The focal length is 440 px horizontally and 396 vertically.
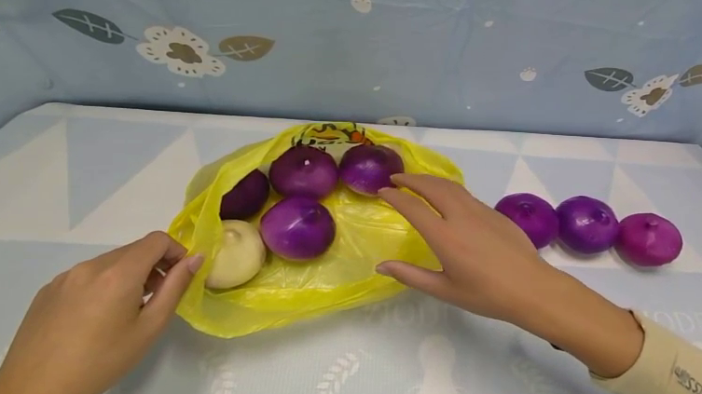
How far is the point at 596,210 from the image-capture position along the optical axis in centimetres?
49.1

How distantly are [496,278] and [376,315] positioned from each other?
187mm

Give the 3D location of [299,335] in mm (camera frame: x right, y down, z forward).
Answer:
(-48, 151, 472)

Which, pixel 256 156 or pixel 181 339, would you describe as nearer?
pixel 256 156

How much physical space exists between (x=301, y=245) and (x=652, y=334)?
0.319 m

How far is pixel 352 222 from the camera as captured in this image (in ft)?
1.772

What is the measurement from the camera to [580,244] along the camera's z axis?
506mm

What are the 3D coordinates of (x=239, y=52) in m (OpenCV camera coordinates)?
(-0.129, -0.187, 0.519)

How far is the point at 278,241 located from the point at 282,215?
0.030m

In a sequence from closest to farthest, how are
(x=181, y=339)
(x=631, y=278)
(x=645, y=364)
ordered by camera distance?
(x=645, y=364), (x=181, y=339), (x=631, y=278)

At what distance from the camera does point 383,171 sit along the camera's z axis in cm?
52.3

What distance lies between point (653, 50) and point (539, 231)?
11.45 inches

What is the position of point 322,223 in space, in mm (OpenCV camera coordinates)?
(-29, 31, 487)

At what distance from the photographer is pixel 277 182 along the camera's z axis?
1.744 ft

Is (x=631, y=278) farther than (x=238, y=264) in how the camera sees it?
Yes

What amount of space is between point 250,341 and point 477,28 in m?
0.441

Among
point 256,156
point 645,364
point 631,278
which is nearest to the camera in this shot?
point 645,364

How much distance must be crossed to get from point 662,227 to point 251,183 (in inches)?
19.10

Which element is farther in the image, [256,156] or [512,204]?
[512,204]

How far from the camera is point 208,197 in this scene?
0.408m

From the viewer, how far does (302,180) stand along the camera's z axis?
20.49 inches

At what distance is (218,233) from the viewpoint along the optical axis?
41.2 centimetres

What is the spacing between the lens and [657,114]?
0.601m
